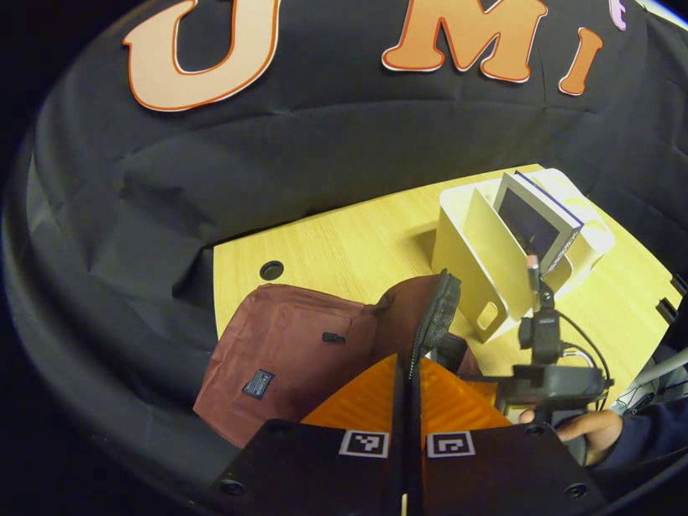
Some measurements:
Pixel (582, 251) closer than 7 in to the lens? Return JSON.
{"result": false}

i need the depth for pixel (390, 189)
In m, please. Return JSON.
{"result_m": 0.672}

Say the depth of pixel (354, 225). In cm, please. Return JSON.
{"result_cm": 66.8}

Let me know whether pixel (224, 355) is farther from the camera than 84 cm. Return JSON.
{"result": false}

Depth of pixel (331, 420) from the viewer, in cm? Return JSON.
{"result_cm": 8.2}

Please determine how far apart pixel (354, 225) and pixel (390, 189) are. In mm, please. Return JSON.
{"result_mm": 145}

